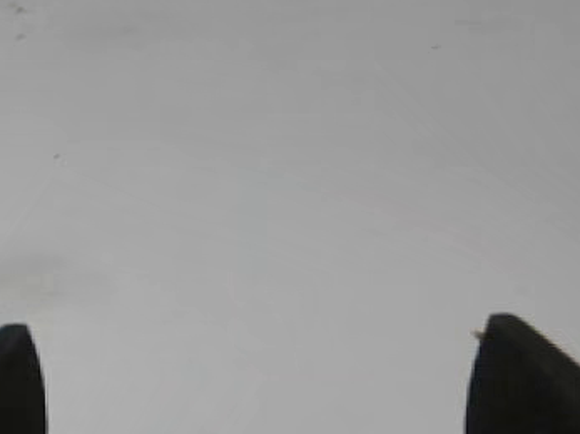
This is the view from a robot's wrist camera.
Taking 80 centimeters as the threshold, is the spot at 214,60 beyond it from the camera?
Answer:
no
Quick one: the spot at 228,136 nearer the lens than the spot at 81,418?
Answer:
no
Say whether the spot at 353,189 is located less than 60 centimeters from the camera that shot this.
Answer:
yes
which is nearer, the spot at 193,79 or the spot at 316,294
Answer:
Closer: the spot at 316,294
